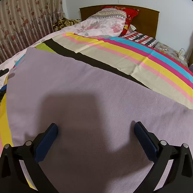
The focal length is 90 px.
Do you think the striped bedspread @ (147, 59) or pixel (128, 46) is closer to the camera? Tell me briefly. The striped bedspread @ (147, 59) is nearer.
Need depth of the floral quilt @ (100, 25) from the camera. Tell me briefly. 83.9 cm, roughly.
Checking: how far is pixel (142, 140) from my camera right now? Tell me briefly. Its depth is about 7.8 cm.
At what distance from the camera does the lilac pants @ (90, 95) appear? Tell me briefly. The camera is 13.4 cm from the lilac pants @ (90, 95).
Can you tell me which is farther away, pixel (106, 106) or pixel (40, 59)? Tell me briefly. Pixel (40, 59), by depth.
Depth of pixel (137, 37) from the viewer? Tell me briefly. Its depth is about 89.0 cm.
Tell me the distance from the viewpoint to pixel (136, 95). Tell me briefly. 12.6 cm.
